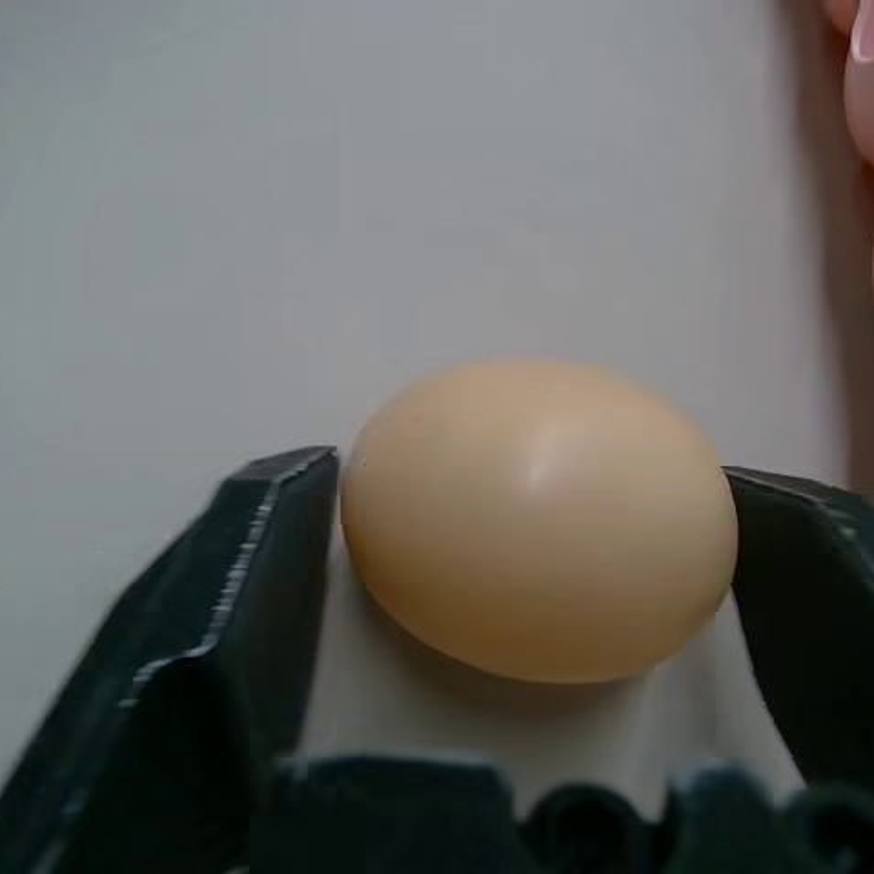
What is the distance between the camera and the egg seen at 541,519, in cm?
Somewhere near 7.6 cm.

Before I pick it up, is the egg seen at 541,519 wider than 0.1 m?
Nope.

